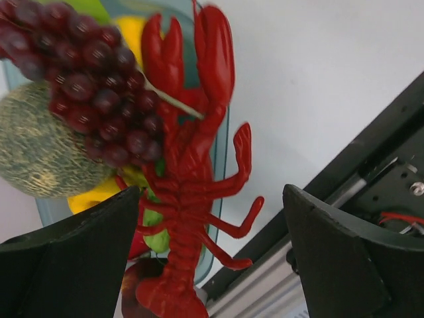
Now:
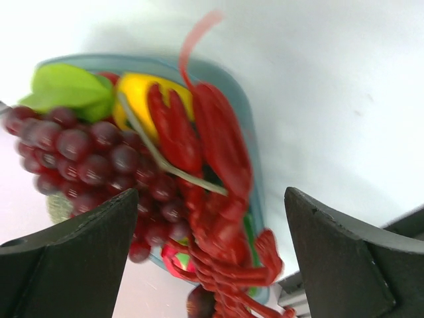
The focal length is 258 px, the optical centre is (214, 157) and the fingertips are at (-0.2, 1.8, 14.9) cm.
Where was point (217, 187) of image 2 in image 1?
[194, 112]
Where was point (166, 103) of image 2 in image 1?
[164, 30]
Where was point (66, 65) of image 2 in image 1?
out of view
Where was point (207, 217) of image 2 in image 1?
[180, 141]
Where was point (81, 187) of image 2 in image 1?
[77, 70]
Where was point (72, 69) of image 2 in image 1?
out of view
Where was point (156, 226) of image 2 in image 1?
[138, 131]
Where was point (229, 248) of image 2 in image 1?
[201, 164]
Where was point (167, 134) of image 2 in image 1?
[158, 58]
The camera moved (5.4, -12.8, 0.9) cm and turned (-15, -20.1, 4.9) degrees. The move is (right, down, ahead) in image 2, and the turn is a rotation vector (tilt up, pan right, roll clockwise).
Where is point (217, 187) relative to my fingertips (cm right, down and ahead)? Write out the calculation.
Match in image 1: (194, 112)
Lens distortion: small
Without the rotation = (194, 112) rotated by (15, 20.1, -4.9) degrees = (282, 32)
Shift in y = 32 - 187 = -155 px
Pixels from centre = 32 - 157 = -125 px
Depth = (focal length × move down - pixels from centre × move ahead) / shift = (258 × (-12.8) - (-125) × 0.9) / (-155) = (-3302.4 - (-112.5)) / (-155) = -3189.9 / (-155) = 20.6 cm
Right of the camera = (x - centre x) × depth / focal length = (217 - 214) × 20.6 / 258 = 0.2 cm
Down from the camera = (y - centre y) × depth / focal length = (187 - 157) × 20.6 / 258 = 2.4 cm
From the fingertips = (right, down, depth) - fingertips = (0.2, 2.4, 20.6) - (-0.2, 1.8, 14.9) = (0.4, 0.6, 5.7) cm
Is that point where the fingertips would close? no
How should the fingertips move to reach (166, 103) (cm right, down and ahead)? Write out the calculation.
Match in image 1: (164, 30)
Lens distortion: small
Without the rotation = (164, 30) rotated by (15, 20.1, -4.9) degrees = (239, -64)
Shift in y = -64 - 103 = -167 px
Pixels from centre = -64 - 157 = -221 px
Depth = (focal length × move down - pixels from centre × move ahead) / shift = (258 × (-12.8) - (-221) × 0.9) / (-167) = (-3302.4 - (-198.9)) / (-167) = -3103.5 / (-167) = 18.6 cm
Right of the camera = (x - centre x) × depth / focal length = (166 - 214) × 18.6 / 258 = -3.5 cm
Down from the camera = (y - centre y) × depth / focal length = (103 - 157) × 18.6 / 258 = -3.9 cm
From the fingertips = (right, down, depth) - fingertips = (-3.5, -3.9, 18.6) - (-0.2, 1.8, 14.9) = (-3.3, -5.7, 3.7) cm
Is that point where the fingertips would close? no
